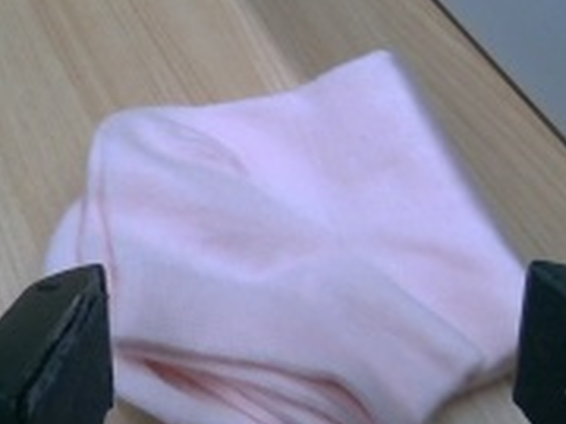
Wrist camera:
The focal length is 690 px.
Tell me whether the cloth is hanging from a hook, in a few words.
No, it isn't.

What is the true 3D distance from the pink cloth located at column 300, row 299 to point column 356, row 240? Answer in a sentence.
The pink cloth located at column 300, row 299 and point column 356, row 240 sit about 0.9 inches from each other.

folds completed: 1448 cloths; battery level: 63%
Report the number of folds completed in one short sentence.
The number of folds completed is 1448 cloths.

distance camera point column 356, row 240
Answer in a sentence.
The camera is separated from point column 356, row 240 by 6.1 inches.

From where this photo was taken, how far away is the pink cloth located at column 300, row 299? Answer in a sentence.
By my estimate, the pink cloth located at column 300, row 299 is 5.6 inches from the camera.

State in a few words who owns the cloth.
Can't tell from the photo.

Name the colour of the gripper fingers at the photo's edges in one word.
Black

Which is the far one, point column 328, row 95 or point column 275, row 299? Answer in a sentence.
Looking at point column 328, row 95 and point column 275, row 299, the one further back is point column 328, row 95.

